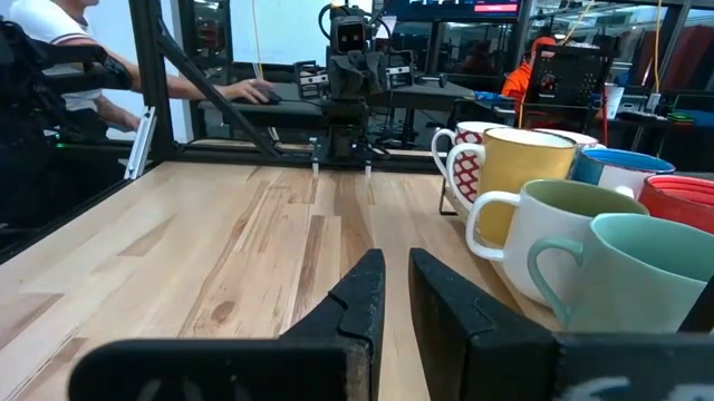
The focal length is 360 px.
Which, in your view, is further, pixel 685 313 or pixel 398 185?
pixel 398 185

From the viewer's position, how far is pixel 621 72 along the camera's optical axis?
8.911 feet

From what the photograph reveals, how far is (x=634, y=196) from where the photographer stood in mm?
356

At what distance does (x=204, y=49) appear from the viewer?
3.14 m

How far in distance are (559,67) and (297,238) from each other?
232.5 centimetres

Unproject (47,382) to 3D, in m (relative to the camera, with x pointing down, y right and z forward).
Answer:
(0.131, -0.229, 0.260)

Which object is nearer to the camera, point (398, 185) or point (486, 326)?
point (486, 326)

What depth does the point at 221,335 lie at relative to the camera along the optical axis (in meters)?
0.31

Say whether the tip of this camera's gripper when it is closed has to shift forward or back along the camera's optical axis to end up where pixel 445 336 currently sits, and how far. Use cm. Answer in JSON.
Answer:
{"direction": "back", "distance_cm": 3.7}

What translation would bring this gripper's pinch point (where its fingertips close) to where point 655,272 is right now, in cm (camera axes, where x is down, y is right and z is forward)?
(1.8, 14.1, 7.7)

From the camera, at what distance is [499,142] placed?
0.38m

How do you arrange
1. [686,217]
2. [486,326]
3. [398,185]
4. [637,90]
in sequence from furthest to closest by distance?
[637,90], [398,185], [686,217], [486,326]

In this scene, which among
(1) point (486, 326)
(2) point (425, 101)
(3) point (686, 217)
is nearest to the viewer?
(1) point (486, 326)

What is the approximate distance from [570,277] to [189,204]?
0.51m

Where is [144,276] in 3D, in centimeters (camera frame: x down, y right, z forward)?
(8.0, -23.3, 38.2)

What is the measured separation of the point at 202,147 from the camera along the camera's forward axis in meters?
0.78

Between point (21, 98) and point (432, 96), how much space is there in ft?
2.94

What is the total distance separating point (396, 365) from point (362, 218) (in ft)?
0.90

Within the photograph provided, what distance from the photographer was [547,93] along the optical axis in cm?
227.0

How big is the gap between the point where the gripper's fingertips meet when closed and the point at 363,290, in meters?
0.03

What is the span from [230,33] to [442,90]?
255.7 cm

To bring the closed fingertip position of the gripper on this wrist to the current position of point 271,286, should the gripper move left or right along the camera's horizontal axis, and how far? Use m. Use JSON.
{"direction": "left", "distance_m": 0.108}

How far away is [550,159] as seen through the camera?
0.36m

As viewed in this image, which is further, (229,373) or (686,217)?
(686,217)

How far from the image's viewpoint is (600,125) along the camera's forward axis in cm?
243.7

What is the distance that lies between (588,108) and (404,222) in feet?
7.63

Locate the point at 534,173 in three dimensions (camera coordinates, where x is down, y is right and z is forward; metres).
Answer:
(-0.029, 0.173, 0.366)
